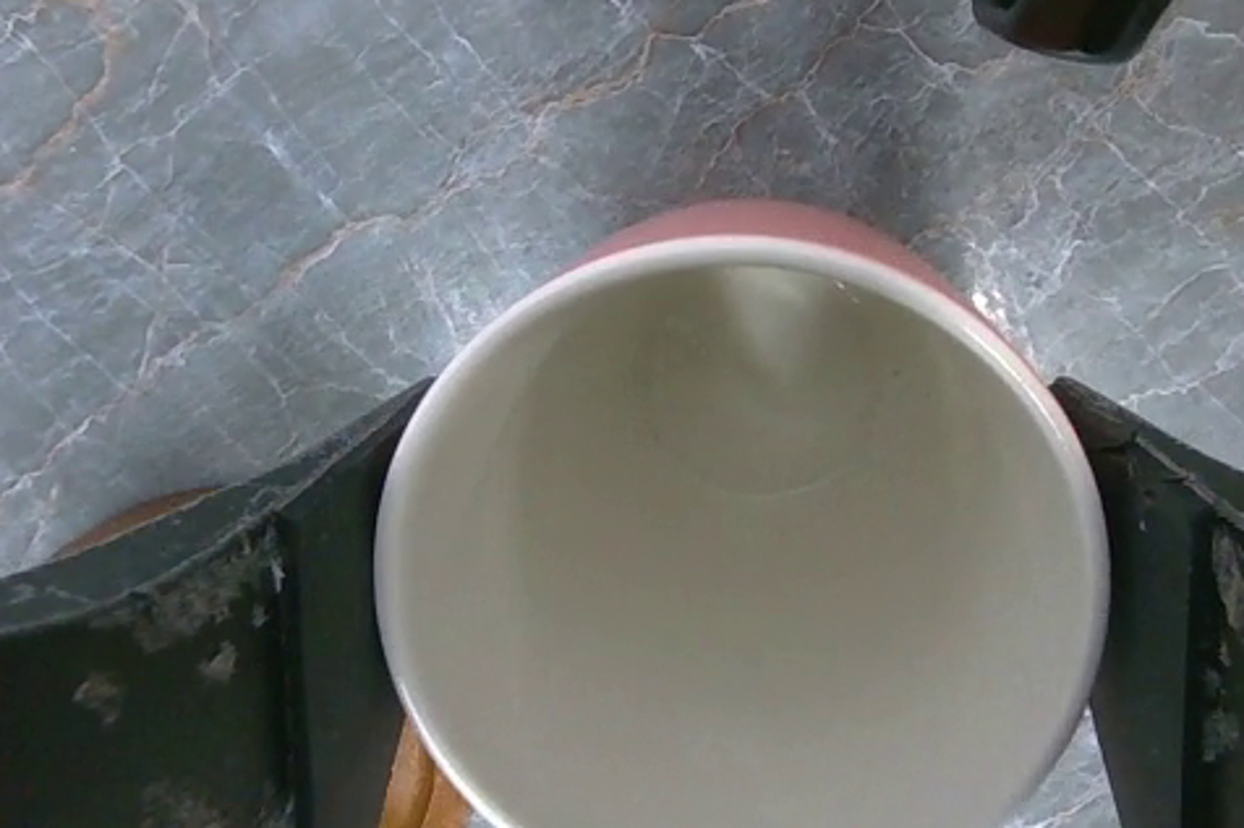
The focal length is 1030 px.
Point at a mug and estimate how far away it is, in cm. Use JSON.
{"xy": [743, 539], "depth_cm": 17.9}
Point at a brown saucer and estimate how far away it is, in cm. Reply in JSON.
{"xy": [424, 821], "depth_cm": 22.3}
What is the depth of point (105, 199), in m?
0.21
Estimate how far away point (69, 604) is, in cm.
7.3
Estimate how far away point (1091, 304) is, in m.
0.21
